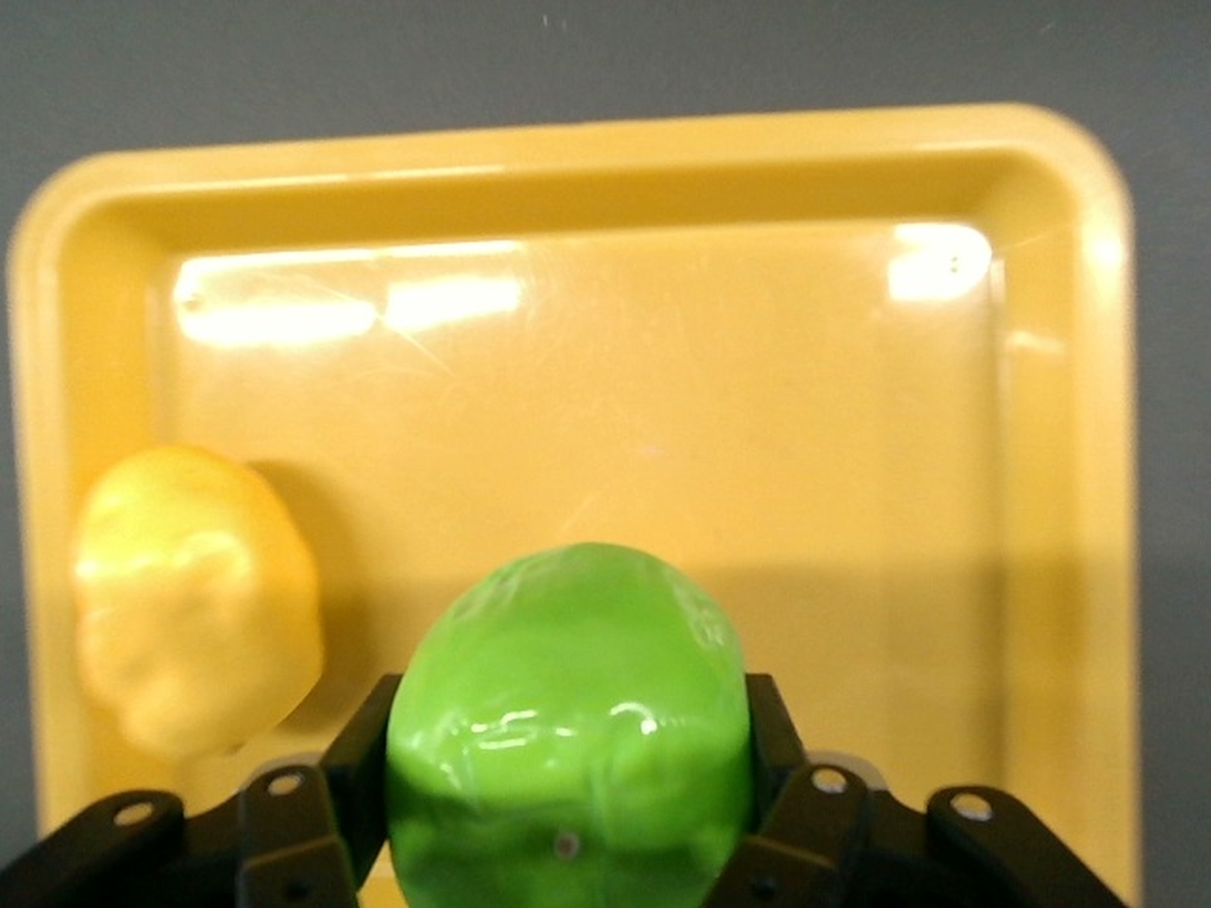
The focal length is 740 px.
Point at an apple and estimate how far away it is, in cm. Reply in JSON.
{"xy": [568, 729], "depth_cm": 11.4}
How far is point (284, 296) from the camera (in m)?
0.24
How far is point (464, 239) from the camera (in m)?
0.24
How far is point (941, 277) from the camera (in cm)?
23.4
